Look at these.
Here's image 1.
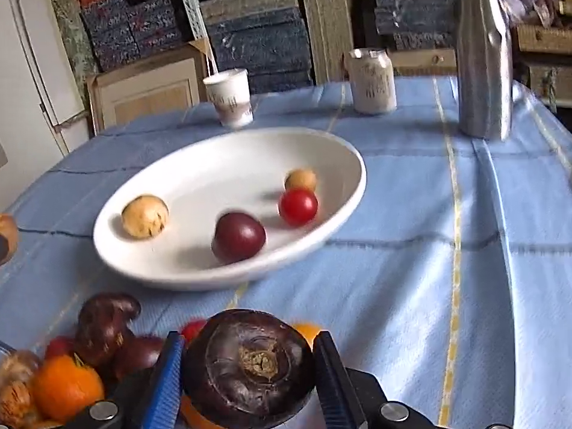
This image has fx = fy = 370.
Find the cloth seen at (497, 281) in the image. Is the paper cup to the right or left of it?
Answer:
left
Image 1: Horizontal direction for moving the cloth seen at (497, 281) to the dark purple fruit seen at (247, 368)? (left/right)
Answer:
left
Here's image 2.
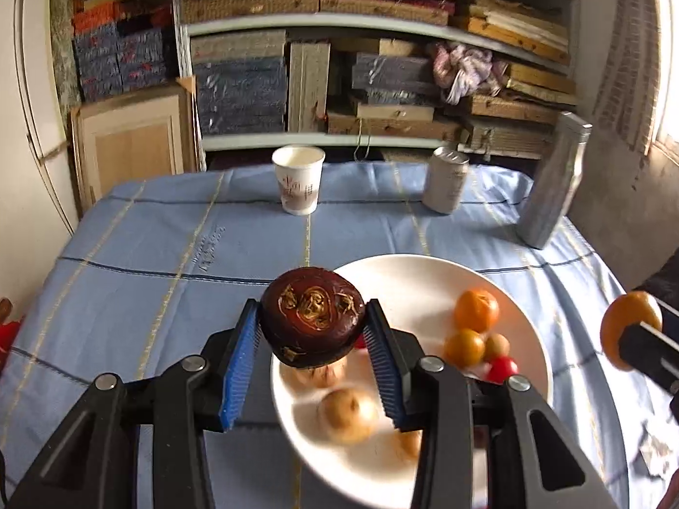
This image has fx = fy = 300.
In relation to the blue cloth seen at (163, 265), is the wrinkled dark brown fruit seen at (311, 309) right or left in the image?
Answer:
right
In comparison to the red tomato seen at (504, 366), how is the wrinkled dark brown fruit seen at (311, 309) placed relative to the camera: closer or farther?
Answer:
closer
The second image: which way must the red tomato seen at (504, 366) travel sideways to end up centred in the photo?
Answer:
left
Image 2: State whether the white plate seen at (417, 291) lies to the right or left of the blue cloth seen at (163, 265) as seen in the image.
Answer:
right
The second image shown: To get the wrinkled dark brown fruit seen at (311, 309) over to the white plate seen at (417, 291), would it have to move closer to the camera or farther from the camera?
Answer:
farther
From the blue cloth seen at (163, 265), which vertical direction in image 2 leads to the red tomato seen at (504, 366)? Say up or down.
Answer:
down
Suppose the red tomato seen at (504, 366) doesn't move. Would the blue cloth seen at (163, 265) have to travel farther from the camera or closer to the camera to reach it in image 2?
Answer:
closer
